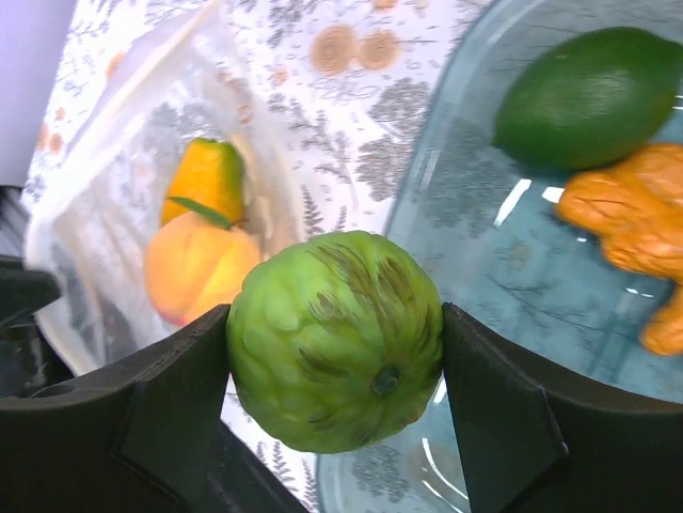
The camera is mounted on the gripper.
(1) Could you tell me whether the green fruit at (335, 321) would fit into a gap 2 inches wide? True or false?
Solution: False
